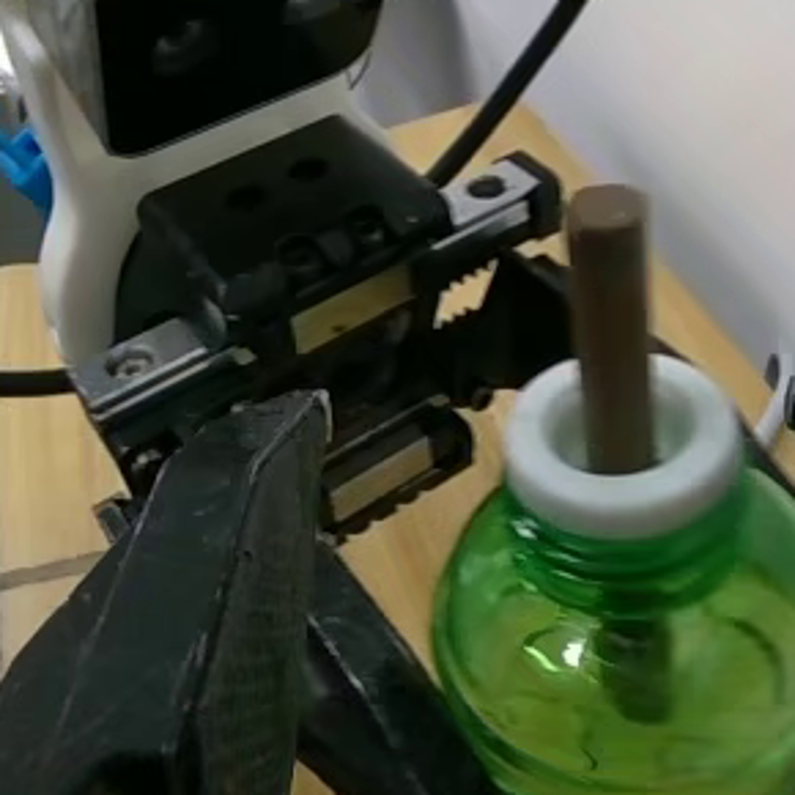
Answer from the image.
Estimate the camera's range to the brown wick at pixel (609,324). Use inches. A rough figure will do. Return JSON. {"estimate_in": 4}
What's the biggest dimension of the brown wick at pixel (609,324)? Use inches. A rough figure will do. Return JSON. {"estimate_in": 1}
